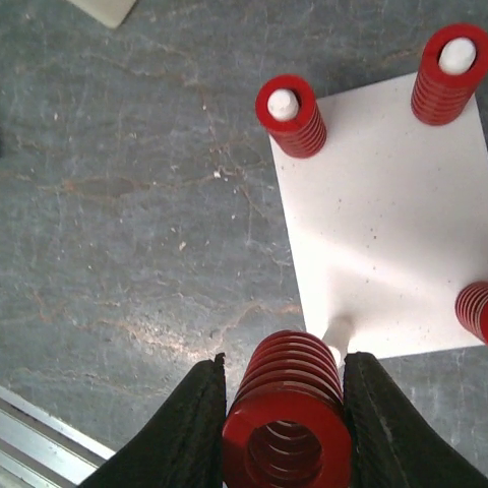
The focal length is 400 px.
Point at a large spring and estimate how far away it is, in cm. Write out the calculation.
Pixel: (286, 432)
Edges: (230, 409), (342, 409)
Apparent span = 342 − 230 = 112 px
Physical span ≈ 2.3 cm
Depth = focal length × physical span / apparent span = 400 × 2.3 / 112 = 8.2 cm
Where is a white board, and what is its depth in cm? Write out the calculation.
Pixel: (393, 214)
Edges: (369, 86), (419, 351)
Apparent span = √((419 − 369)² + (351 − 86)²) = 270 px
Physical span ≈ 15.7 cm
Depth = focal length × physical span / apparent span = 400 × 15.7 / 270 = 23.3 cm
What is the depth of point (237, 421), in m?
0.078
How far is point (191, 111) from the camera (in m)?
0.273
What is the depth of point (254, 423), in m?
0.078
